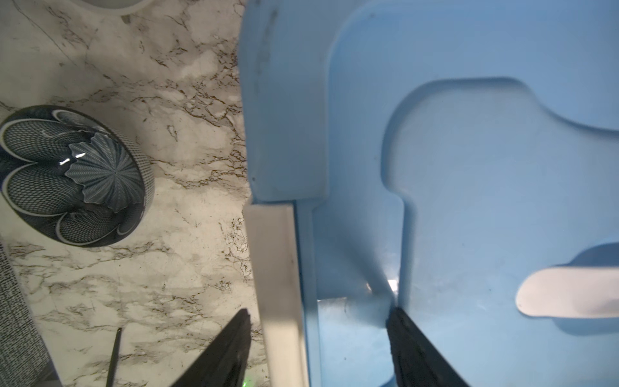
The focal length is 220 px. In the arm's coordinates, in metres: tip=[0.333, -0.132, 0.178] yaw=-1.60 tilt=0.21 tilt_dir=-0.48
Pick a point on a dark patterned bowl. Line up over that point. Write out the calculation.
Dark patterned bowl: pixel (73, 174)
Where the gripper would land: (302, 201)
Offset right in the picture ≈ -0.227 m
Offset up in the picture ≈ 0.037 m
Picture right, in the arm's axes = (cos(yaw), sin(yaw)) = (cos(-1.60), sin(-1.60)) = (-0.029, -1.000)
Picture up, in the arm's axes = (-sin(yaw), cos(yaw)) = (1.000, -0.029)
Move = offset right × picture right + offset up × picture up = -0.227 × (-0.029, -1.000) + 0.037 × (1.000, -0.029) = (0.044, 0.226) m
Target = tip + move = (0.333, -0.132) + (0.044, 0.226) = (0.377, 0.094) m
Distance to move = √(0.044² + 0.226²) = 0.230 m
Already lined up (within 0.02 m)? 0.230 ≥ 0.02, so no
